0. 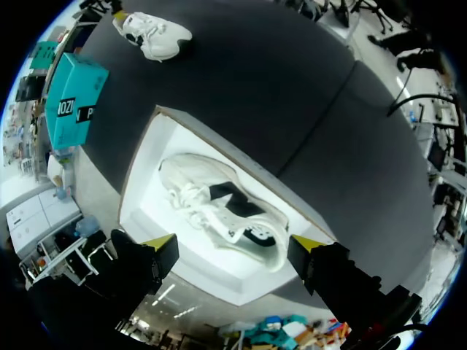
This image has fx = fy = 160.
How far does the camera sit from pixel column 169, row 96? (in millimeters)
286
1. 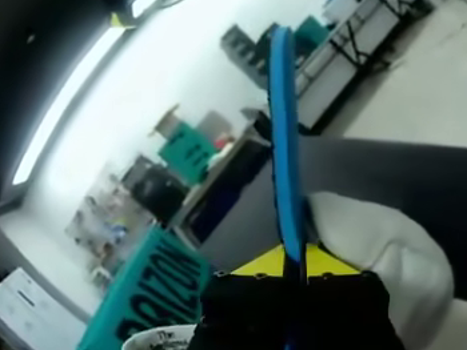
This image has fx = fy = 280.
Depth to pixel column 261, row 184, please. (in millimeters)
734
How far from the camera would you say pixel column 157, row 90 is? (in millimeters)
2948
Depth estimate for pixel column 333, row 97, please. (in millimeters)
3076
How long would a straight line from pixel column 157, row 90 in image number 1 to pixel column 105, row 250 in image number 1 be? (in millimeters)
2050
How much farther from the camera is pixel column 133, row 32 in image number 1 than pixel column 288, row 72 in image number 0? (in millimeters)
2625
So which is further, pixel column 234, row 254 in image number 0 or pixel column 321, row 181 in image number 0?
pixel column 234, row 254 in image number 0
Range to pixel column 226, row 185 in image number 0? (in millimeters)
266
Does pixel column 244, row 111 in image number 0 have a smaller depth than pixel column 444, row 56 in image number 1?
yep
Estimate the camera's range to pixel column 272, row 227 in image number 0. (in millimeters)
240
